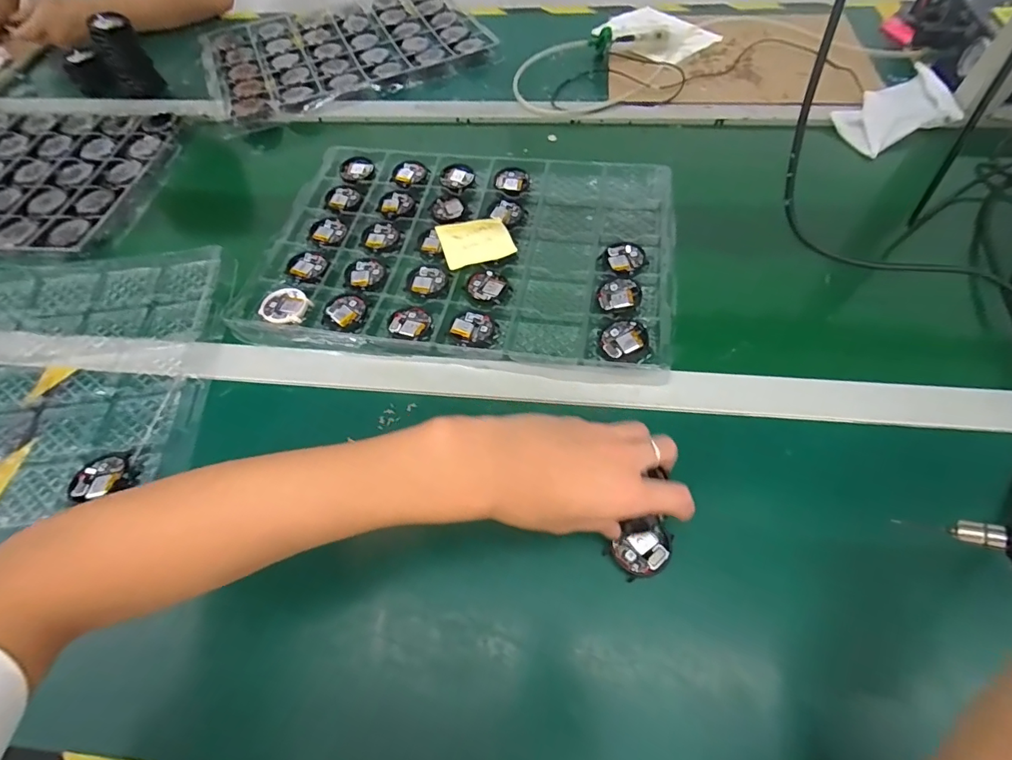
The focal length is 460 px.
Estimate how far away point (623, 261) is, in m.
0.49
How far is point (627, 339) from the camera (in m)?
0.42
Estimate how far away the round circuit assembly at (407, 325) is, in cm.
45.9
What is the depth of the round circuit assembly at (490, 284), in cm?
48.4
